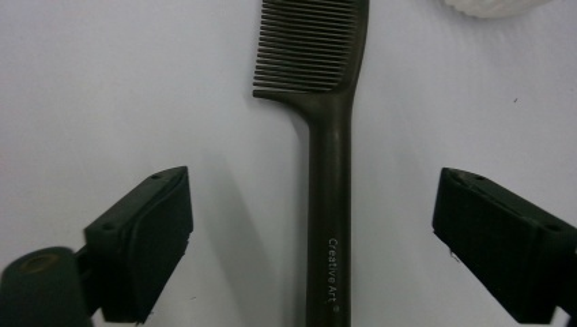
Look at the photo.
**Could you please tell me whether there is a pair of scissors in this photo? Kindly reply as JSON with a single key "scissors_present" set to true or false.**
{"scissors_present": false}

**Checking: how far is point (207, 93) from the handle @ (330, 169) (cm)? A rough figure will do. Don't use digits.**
six centimetres

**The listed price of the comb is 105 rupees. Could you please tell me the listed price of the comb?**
The listed price of the comb is 105 rupees.

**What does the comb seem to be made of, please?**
Dark, hard plastic

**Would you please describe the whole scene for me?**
A dark comb with a long handle lies on a plain, pale surface, with its teeth toward the top of the view. Two black gripper fingers reach in from the left and right sides. Part of a whitish object with a ridged edge is visible at the top right.

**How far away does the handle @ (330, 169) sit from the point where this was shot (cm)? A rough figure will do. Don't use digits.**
thirteen centimetres

